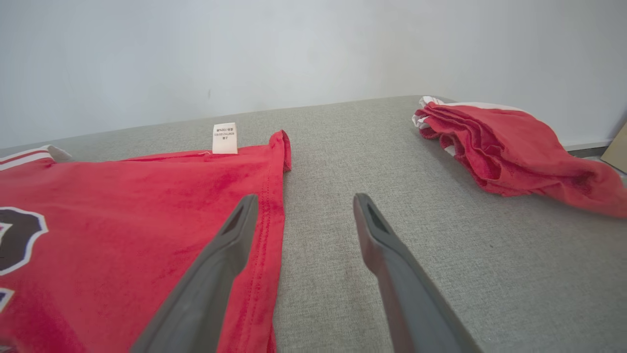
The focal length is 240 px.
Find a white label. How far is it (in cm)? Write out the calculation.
Pixel: (225, 130)
Endpoints: (225, 123), (225, 153)
Apparent span = 153 - 123 = 30 px
Physical span ≈ 3.3 cm
Distance = focal length × physical span / apparent span = 240 × 3.3 / 30 = 26.4 cm
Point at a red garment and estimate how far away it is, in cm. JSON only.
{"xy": [131, 214], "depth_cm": 19.7}
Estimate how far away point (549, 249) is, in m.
0.17
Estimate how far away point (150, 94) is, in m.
0.53
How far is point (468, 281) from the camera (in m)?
0.16
